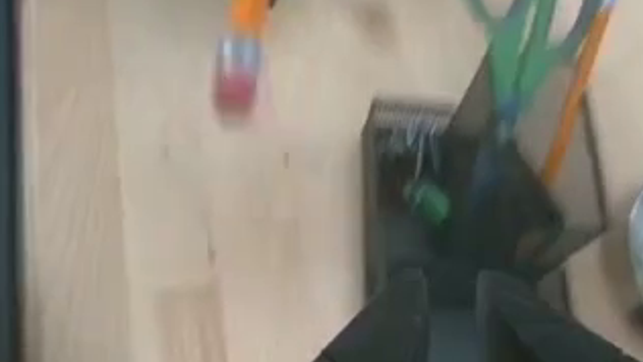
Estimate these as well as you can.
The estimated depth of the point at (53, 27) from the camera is 0.43 m.
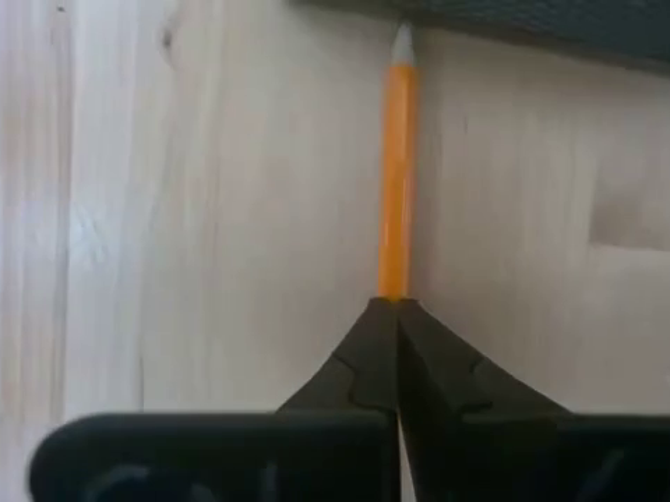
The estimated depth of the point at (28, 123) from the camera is 0.11 m.
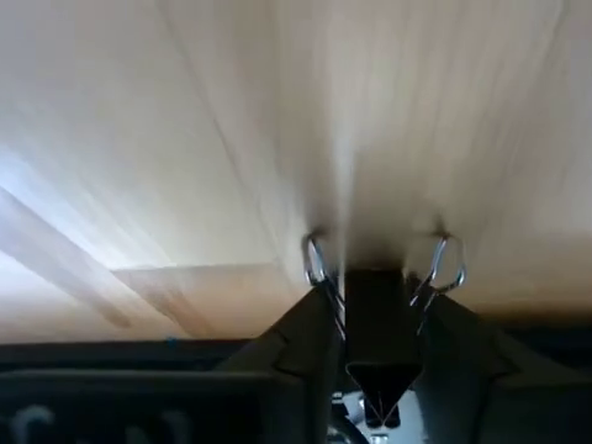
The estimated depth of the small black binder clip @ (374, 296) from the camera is 0.09 m.
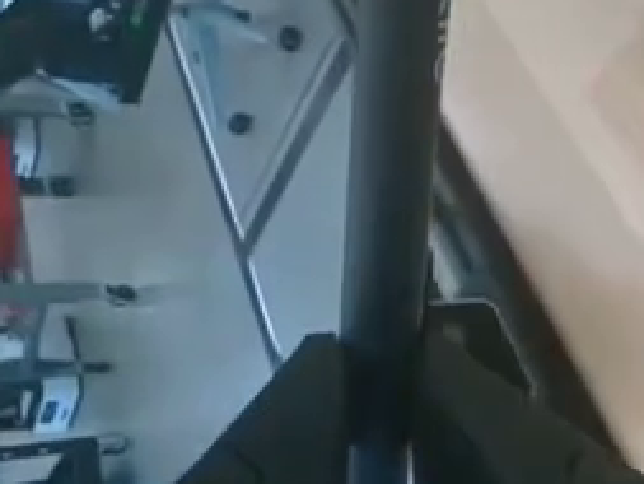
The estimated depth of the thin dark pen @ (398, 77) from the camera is 0.09 m.
